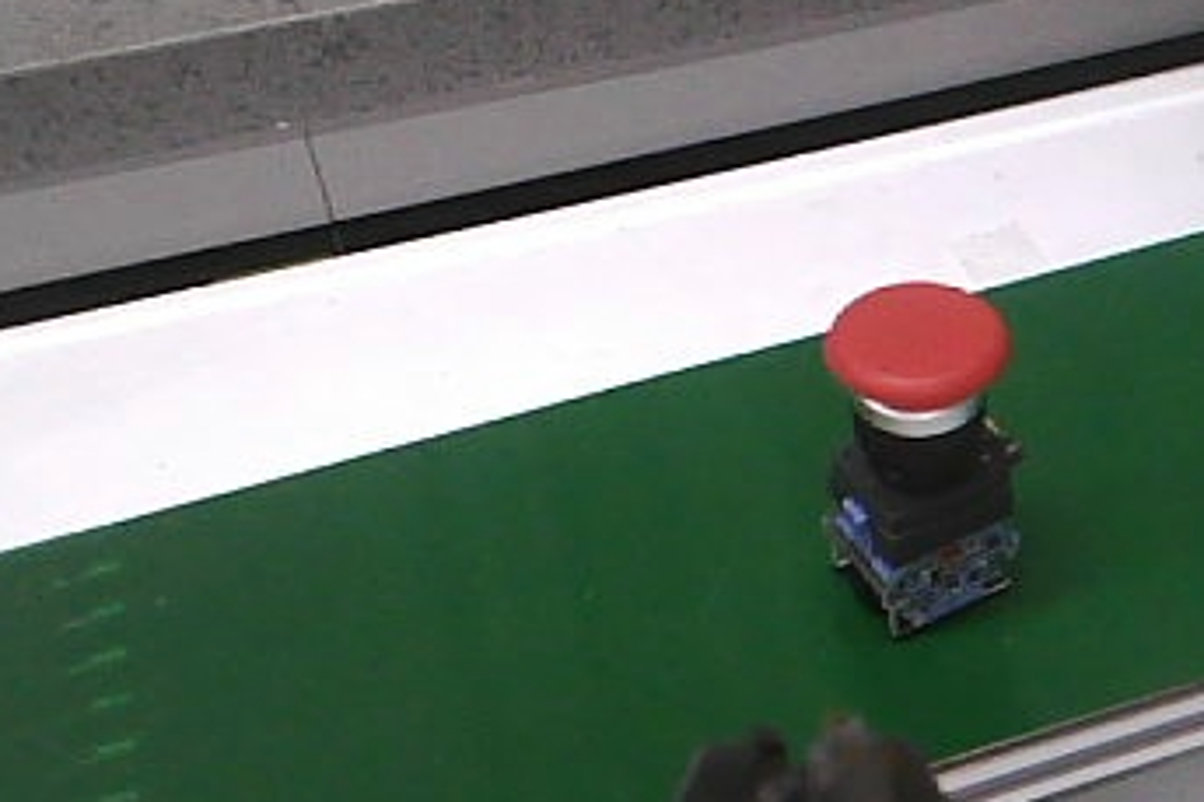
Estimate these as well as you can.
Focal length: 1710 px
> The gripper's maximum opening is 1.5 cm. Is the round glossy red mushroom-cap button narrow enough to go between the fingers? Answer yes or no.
No.
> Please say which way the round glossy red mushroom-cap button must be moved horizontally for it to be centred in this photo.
Left.
